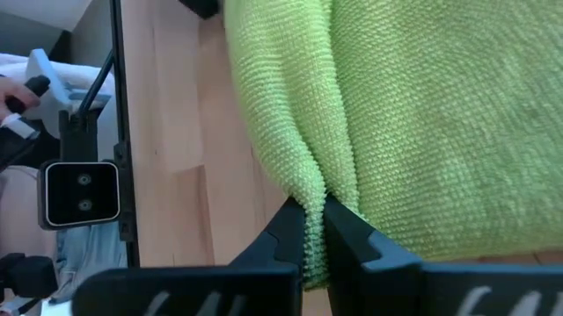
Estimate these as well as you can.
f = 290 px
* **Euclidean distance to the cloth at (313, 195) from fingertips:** 1.5 cm
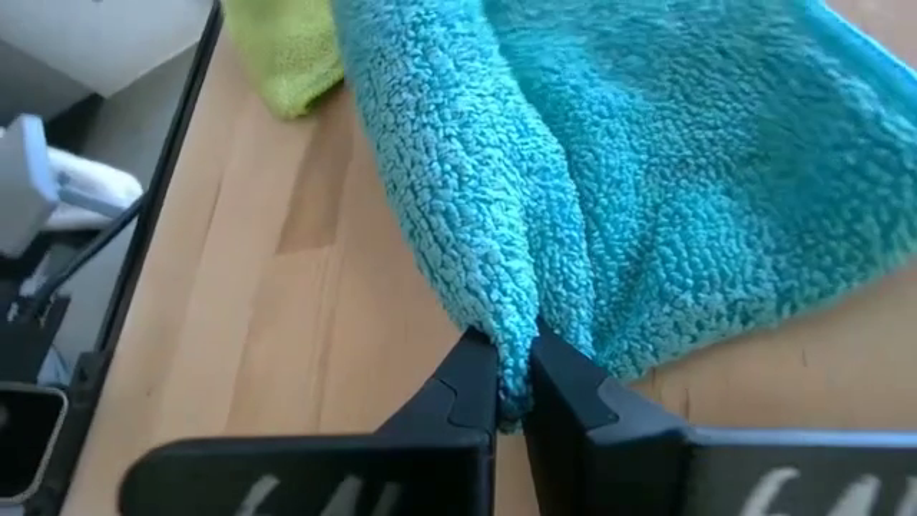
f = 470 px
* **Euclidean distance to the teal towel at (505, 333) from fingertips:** 1.8 cm
